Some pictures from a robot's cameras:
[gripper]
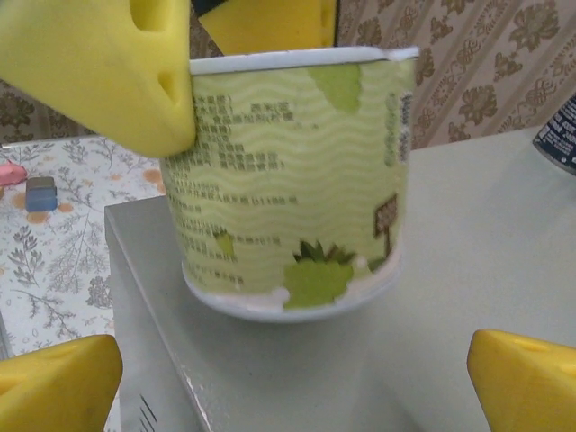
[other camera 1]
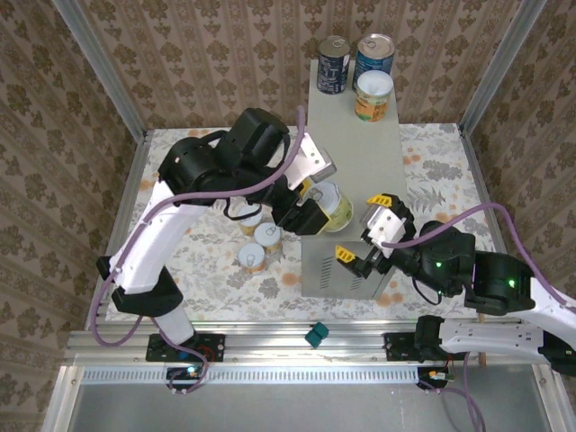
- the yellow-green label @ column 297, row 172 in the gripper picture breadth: 0.06 meters
